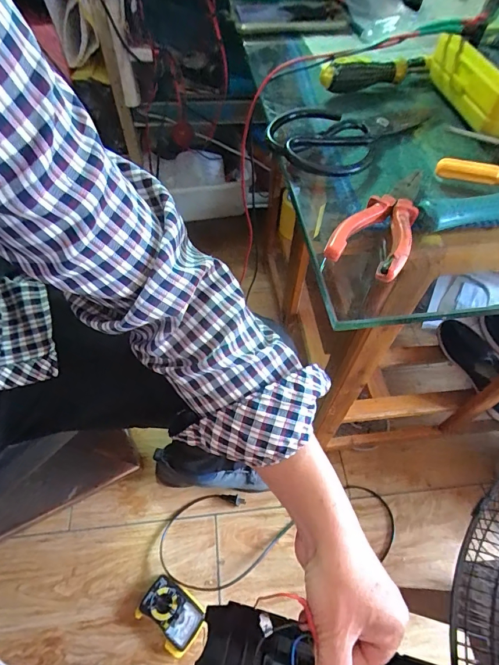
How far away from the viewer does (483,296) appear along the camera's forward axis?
2.870 ft

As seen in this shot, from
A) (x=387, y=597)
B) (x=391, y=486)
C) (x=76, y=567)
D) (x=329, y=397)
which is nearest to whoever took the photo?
(x=387, y=597)

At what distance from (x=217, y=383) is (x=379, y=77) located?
34.3cm

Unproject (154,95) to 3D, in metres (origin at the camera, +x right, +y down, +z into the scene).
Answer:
(-0.174, -0.434, 0.679)

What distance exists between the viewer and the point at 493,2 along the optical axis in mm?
337

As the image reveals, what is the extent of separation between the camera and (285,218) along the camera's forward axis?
0.793m

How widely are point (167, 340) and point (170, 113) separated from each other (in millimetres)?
586

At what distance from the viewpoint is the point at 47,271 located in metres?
0.258

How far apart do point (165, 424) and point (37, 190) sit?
306 mm

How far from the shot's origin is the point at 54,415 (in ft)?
1.415

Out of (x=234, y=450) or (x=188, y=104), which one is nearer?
(x=234, y=450)

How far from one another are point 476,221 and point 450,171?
0.053 m

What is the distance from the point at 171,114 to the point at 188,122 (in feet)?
0.120

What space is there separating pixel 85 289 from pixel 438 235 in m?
0.276

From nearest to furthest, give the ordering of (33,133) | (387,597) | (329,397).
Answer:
(33,133), (387,597), (329,397)

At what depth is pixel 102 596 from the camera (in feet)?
2.235

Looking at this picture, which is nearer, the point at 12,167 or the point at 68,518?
the point at 12,167

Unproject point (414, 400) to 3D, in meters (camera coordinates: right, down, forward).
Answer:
(0.320, 0.131, 0.717)

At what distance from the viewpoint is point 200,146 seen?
0.815 m

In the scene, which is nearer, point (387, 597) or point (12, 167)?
point (12, 167)

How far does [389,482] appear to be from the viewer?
805 millimetres

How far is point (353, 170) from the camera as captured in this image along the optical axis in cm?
31.5

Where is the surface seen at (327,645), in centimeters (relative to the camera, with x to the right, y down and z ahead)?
(5.9, 23.8, 28.1)
